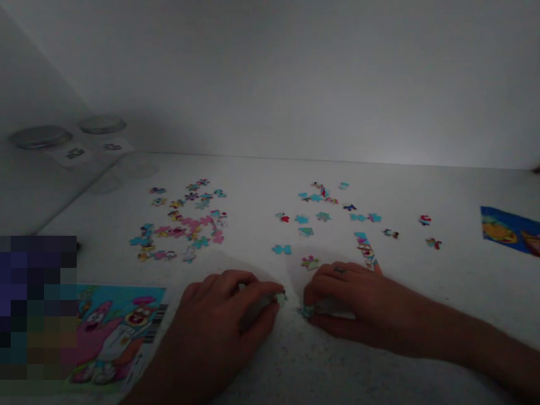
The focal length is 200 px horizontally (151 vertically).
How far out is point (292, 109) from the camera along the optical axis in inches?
14.99

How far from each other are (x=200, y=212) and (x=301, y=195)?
0.170 m

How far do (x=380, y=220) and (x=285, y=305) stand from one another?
0.216 meters

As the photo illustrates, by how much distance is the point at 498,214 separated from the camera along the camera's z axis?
31.4 cm

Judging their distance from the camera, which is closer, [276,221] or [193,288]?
[193,288]

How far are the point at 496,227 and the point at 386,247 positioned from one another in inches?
8.04

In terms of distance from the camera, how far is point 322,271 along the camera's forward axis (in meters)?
0.214

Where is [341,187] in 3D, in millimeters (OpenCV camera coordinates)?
(135, -38, 359)

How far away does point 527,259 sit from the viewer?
0.255 meters

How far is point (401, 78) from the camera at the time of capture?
350 millimetres

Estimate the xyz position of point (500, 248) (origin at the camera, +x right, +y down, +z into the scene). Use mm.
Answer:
(342, 91, 269)

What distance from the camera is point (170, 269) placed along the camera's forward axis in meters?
0.251

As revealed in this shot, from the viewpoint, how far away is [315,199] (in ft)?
1.102

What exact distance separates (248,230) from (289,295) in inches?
4.76

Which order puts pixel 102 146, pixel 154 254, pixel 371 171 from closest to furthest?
pixel 154 254 < pixel 102 146 < pixel 371 171

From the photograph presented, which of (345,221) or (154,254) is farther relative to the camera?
(345,221)

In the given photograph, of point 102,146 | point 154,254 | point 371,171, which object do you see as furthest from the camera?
point 371,171

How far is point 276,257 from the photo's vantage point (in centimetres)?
26.1

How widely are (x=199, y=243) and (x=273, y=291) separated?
128 millimetres

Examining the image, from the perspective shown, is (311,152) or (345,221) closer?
(345,221)

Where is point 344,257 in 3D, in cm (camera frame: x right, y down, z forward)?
(10.1, 9.8, 25.9)

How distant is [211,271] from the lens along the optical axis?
250 millimetres

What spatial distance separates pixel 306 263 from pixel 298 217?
0.091 meters
